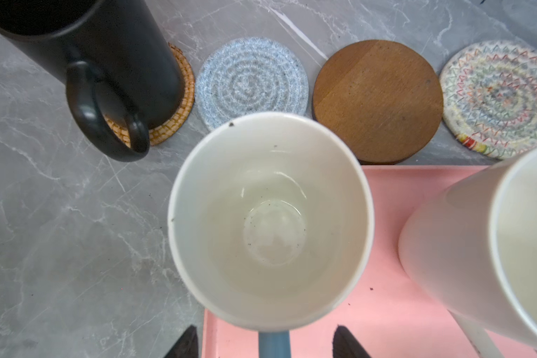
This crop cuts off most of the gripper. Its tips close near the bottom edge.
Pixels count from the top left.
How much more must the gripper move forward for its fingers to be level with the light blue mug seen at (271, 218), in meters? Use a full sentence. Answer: The forward offset of the light blue mug seen at (271, 218) from the gripper's fingertips along the tool axis is 0.109 m.
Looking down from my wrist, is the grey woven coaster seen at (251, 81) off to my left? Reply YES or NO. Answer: YES
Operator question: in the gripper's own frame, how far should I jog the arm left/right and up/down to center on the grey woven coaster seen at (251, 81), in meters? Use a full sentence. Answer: To center the grey woven coaster seen at (251, 81) on the tool axis, the gripper moves 0.011 m to the left and 0.086 m up.
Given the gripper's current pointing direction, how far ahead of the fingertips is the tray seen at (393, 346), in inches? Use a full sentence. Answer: Looking down the gripper's axis, the fingertips are behind the tray seen at (393, 346) by 2.0 in.
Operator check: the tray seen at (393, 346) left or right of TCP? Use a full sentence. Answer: For alignment with the tray seen at (393, 346), the direction of travel is right.
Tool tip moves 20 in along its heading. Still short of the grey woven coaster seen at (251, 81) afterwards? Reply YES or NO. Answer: NO
